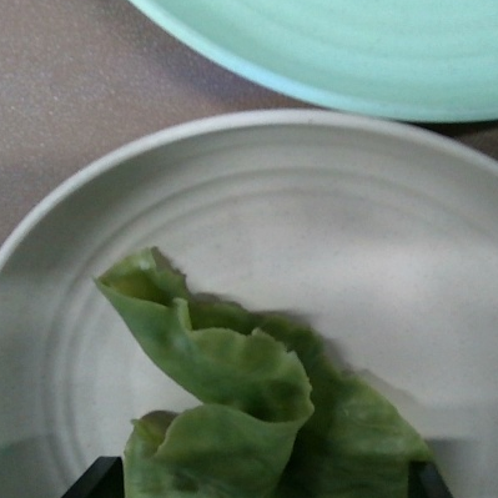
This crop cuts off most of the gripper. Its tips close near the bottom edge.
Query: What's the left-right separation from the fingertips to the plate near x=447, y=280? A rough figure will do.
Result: Right 2 inches.
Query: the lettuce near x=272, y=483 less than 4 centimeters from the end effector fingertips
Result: Yes.
